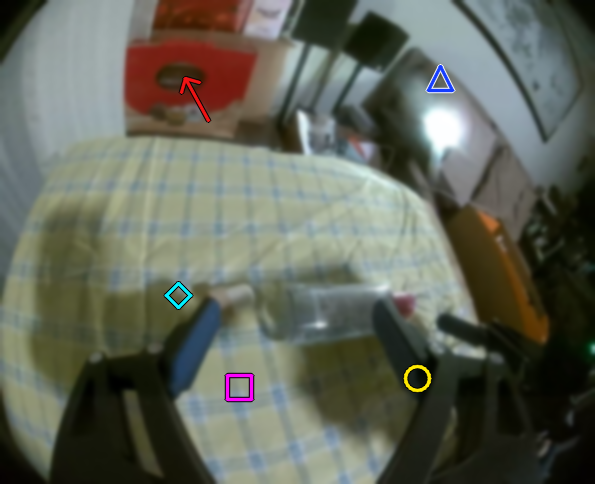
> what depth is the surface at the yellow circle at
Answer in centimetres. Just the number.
6.3
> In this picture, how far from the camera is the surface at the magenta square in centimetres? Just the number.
13.1
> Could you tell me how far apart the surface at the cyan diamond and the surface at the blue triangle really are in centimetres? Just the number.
109.6
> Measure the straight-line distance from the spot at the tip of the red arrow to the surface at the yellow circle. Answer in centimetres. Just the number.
58.5
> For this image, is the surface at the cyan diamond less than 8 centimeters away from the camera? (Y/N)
N
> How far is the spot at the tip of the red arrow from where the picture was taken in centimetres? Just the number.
37.2
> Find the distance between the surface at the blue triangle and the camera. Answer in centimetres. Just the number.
63.0
